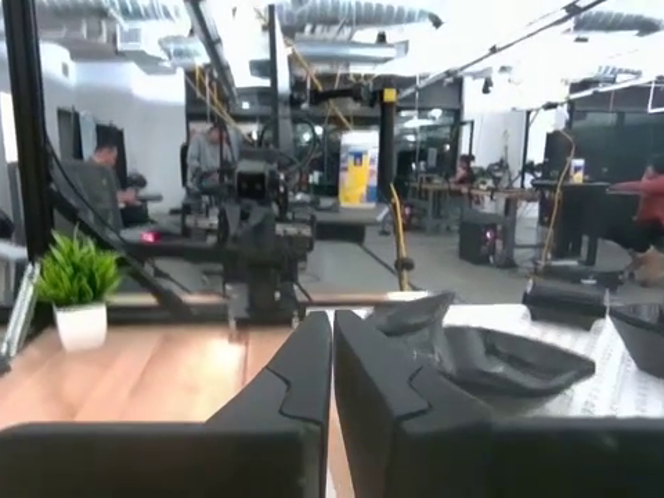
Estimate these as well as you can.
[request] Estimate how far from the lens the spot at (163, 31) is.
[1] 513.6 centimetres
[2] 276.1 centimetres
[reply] 1
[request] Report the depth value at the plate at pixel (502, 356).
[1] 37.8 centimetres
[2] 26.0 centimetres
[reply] 2
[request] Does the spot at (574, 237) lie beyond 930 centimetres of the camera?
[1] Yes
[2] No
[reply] 2
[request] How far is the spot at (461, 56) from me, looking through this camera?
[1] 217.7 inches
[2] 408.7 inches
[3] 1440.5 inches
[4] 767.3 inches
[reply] 1
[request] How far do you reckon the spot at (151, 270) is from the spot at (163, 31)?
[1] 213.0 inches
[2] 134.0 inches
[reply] 1
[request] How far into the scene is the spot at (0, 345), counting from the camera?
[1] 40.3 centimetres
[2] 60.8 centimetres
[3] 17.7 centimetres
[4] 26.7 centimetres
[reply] 2
